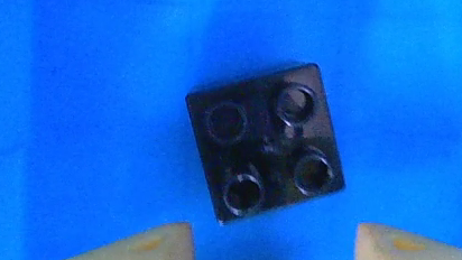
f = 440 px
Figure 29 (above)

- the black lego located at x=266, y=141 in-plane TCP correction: 2 mm to the left; 17 mm up.
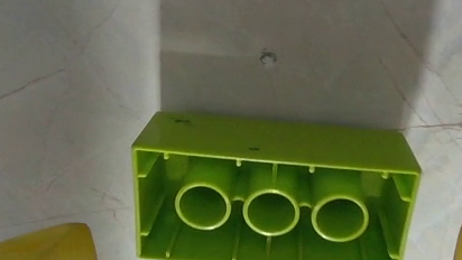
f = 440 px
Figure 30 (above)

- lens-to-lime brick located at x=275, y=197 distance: 110 mm.
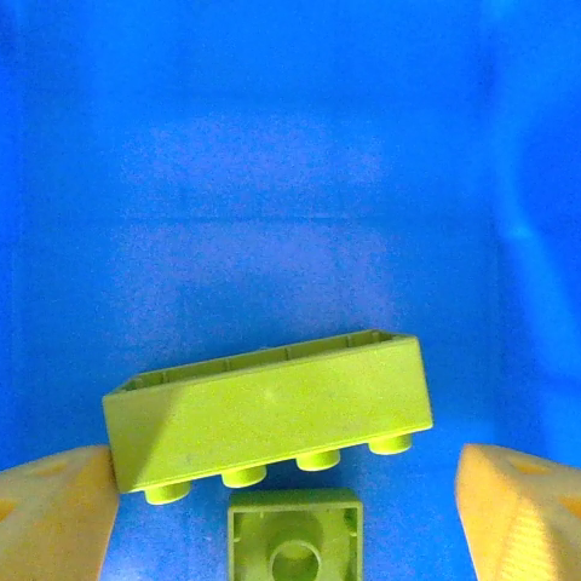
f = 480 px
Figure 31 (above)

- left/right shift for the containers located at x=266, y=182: 5 mm to the left.
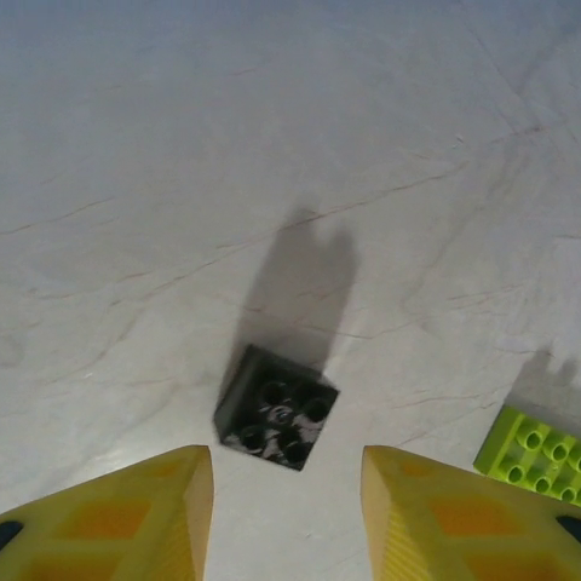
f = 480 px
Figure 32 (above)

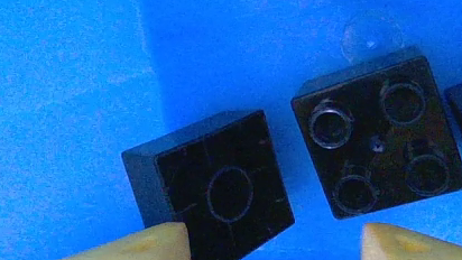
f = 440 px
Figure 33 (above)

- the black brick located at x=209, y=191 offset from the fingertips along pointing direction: 12 mm.
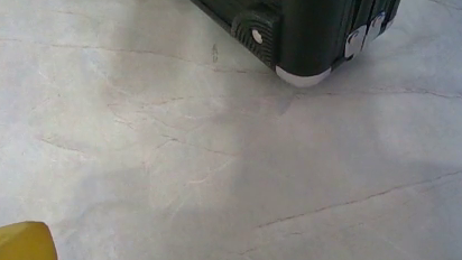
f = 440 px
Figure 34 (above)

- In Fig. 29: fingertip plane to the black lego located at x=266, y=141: 15 mm.
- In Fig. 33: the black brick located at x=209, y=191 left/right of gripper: Left.
